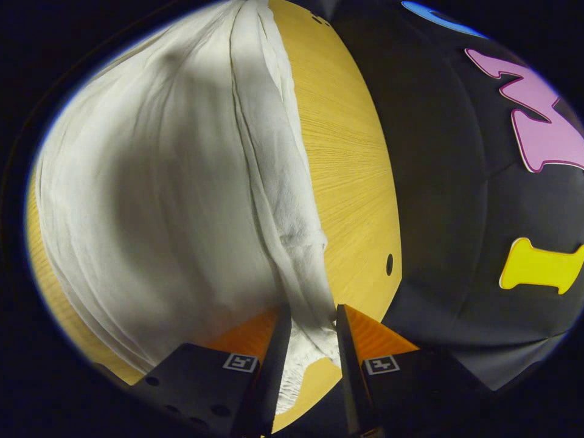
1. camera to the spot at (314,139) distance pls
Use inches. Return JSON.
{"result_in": 9.2}
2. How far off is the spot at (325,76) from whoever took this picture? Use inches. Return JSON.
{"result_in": 10.4}
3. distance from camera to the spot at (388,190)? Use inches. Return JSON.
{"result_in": 16.6}
